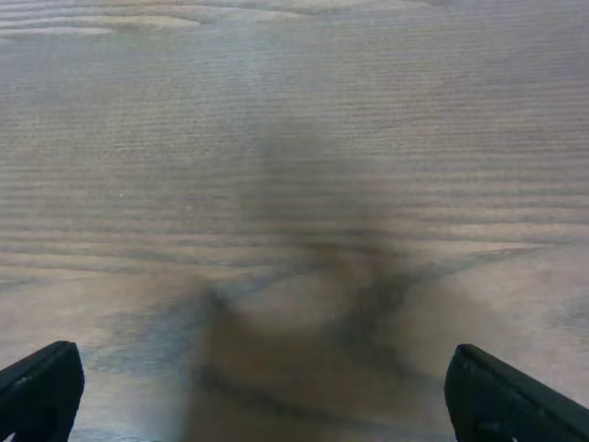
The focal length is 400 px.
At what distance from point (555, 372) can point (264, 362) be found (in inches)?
4.90

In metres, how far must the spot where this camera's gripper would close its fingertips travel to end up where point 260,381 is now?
0.087

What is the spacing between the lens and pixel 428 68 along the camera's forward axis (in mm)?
256

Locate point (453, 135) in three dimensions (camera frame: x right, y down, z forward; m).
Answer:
(0.089, -0.048, 0.233)

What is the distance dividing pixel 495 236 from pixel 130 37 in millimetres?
259

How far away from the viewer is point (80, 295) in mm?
188

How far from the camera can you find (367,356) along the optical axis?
180 mm

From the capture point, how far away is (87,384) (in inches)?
6.70

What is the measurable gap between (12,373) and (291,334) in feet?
0.413

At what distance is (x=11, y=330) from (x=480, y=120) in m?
0.273

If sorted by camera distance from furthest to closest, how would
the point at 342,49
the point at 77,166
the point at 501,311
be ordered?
the point at 342,49 > the point at 77,166 > the point at 501,311

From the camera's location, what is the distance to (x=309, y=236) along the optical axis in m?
0.204

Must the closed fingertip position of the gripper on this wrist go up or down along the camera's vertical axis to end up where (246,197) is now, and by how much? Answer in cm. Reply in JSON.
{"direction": "up", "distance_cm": 4.7}

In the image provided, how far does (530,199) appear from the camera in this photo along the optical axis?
216mm

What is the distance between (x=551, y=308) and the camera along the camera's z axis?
0.191 metres

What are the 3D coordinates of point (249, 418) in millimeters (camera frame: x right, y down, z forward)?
(-19, 84, 167)

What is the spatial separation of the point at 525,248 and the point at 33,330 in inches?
9.51

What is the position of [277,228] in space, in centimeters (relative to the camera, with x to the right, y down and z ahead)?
(-0.9, 0.4, 20.5)

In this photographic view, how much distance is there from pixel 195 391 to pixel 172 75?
190 millimetres

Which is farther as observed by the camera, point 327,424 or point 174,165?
point 174,165

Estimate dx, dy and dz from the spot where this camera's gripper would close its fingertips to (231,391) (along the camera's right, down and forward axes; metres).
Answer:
(-0.018, 0.040, 0.077)

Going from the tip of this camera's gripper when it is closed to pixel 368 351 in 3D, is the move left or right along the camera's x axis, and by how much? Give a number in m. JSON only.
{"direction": "right", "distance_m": 0.042}

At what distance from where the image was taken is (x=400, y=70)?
0.254 meters

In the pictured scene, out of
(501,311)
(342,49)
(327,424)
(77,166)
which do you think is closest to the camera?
(327,424)

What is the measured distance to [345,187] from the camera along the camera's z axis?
217 millimetres

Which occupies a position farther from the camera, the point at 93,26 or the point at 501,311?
the point at 93,26

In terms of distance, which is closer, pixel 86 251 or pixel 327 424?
pixel 327 424
